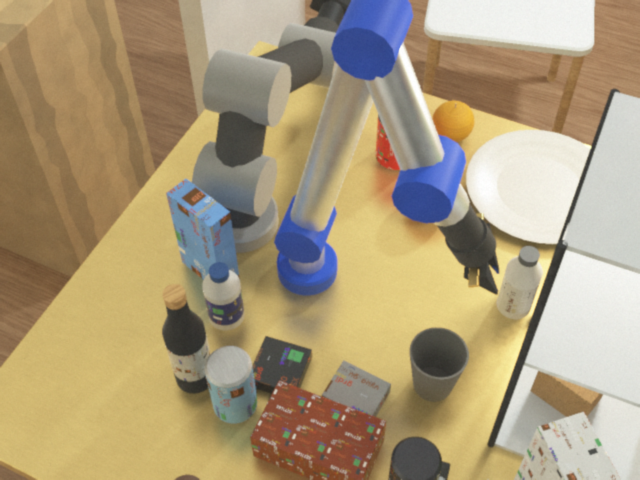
The longest side of the box at <357, 389> is approximately 0.3 feet.
From the image, the width of the bottle at <223, 297> is estimated at 0.2 feet.
The real width of the box at <357, 389> is roughly 0.2 feet.
Judging by eye, the plate is 5.1 feet from the camera.
The box at <357, 389> lies at roughly 4.2 feet from the camera.
In camera coordinates, the bottle at <223, 297> has a depth of 4.3 feet.
